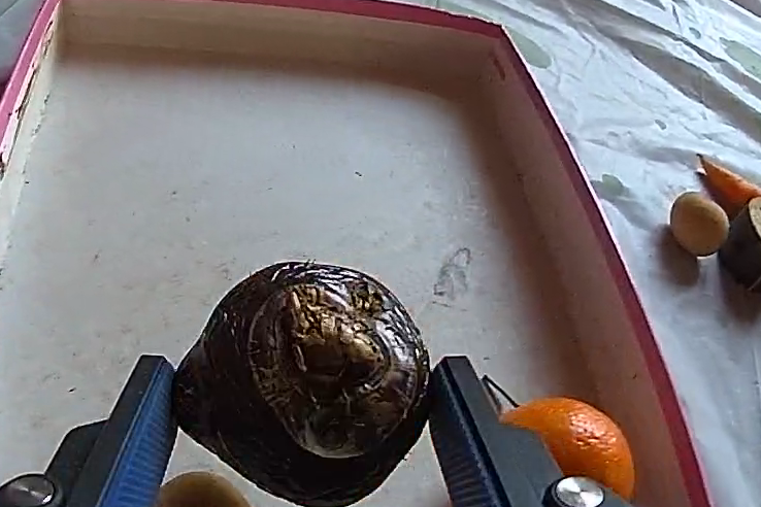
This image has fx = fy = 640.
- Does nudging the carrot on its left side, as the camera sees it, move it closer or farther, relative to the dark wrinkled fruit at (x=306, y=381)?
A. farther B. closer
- A
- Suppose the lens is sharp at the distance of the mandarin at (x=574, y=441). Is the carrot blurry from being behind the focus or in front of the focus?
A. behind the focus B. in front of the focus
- A
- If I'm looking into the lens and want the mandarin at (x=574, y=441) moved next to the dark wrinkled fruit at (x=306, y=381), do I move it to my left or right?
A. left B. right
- B
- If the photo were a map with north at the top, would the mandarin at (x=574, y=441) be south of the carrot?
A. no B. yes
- B
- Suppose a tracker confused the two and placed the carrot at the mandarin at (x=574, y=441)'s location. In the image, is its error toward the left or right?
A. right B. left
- B
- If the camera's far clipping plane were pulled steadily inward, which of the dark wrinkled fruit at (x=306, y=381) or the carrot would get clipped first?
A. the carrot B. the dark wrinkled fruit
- A
